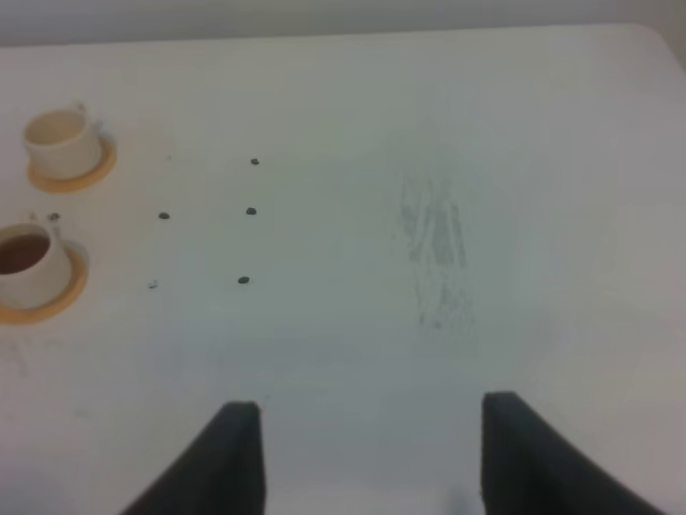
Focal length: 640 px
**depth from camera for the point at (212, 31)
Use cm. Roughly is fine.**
~71cm

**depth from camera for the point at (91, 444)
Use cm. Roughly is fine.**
~37cm

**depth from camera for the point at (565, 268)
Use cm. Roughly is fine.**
~44cm

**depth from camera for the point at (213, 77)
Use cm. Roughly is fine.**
~63cm

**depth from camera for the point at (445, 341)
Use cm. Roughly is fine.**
~41cm

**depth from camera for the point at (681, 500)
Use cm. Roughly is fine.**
~33cm

